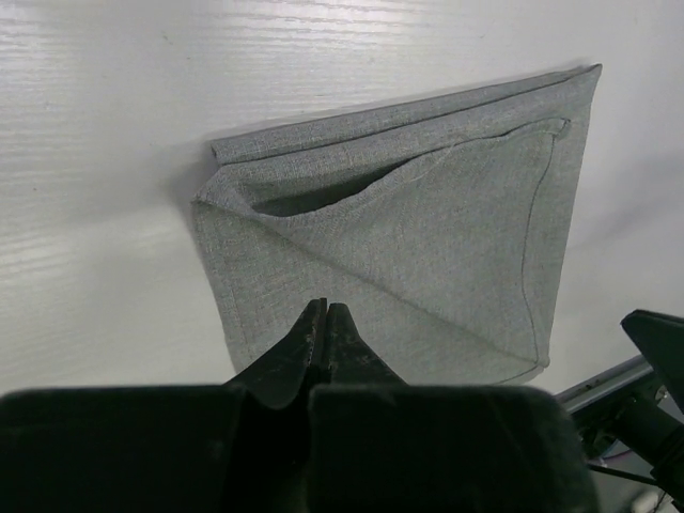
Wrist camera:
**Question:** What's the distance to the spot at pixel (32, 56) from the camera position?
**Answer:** About 144 millimetres.

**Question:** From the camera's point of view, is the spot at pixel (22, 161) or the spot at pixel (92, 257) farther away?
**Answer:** The spot at pixel (92, 257).

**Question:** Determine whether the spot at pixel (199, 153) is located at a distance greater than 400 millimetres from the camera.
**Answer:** No.

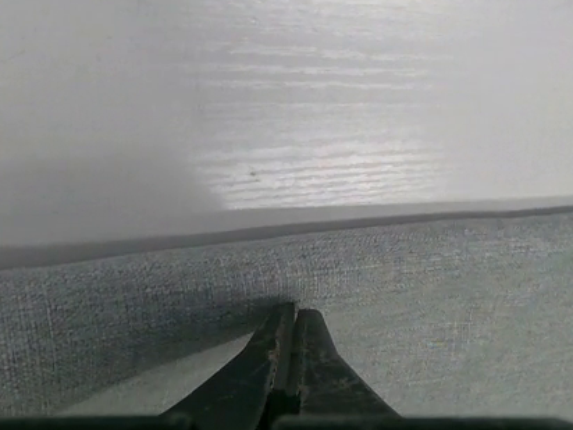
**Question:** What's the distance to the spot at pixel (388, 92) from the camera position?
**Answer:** About 160 millimetres.

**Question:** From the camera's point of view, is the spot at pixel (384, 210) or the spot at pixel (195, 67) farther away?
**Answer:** The spot at pixel (384, 210).

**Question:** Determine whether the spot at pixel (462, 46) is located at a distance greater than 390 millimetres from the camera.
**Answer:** No.

